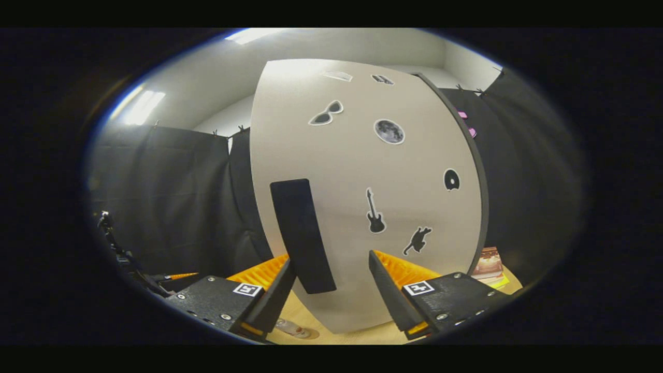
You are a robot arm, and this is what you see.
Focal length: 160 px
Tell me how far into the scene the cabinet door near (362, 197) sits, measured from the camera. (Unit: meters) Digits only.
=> 0.160
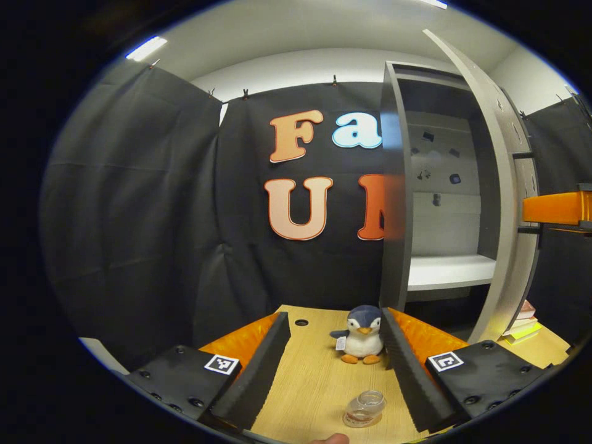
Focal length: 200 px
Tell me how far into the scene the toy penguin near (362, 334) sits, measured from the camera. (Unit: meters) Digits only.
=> 0.458
